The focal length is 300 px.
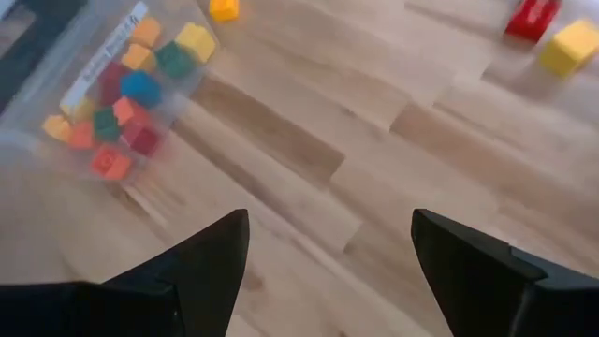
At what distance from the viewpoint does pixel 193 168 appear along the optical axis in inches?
13.54

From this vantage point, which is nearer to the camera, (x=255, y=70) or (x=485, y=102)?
(x=485, y=102)

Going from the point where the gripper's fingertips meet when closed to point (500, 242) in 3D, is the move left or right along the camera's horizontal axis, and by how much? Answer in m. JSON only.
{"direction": "right", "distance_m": 0.039}

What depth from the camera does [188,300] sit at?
0.06 m

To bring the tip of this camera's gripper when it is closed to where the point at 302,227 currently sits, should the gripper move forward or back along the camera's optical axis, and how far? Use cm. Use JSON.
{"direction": "forward", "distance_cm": 18.5}

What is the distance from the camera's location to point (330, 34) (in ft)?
1.16

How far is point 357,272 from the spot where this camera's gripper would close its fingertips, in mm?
181

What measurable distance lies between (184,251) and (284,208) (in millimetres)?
233

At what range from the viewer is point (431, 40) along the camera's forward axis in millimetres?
318

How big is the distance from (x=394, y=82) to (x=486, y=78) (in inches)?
3.39

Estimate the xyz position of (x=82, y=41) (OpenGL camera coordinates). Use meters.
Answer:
(-0.194, 0.111, -0.263)

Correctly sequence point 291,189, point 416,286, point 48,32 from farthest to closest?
1. point 48,32
2. point 291,189
3. point 416,286

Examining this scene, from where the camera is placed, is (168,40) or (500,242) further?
(168,40)

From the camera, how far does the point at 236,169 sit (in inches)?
12.99

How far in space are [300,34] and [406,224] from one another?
0.25m

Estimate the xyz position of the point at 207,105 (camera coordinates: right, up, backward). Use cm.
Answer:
(-11.7, 7.6, -36.5)

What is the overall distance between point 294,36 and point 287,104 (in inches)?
3.59

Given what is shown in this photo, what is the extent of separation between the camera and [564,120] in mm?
265

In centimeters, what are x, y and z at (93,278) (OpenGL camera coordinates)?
(-23.5, -12.2, -33.4)

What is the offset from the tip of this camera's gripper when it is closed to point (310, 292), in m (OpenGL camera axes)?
(-0.006, -0.094, -0.166)

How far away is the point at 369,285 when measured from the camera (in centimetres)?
26.5

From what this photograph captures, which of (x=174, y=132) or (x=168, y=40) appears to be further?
(x=174, y=132)

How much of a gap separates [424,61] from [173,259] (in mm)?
318

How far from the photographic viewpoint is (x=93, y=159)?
12.28 inches

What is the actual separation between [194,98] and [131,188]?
0.13m

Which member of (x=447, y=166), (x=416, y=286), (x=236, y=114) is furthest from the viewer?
(x=236, y=114)

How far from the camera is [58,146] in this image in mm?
282
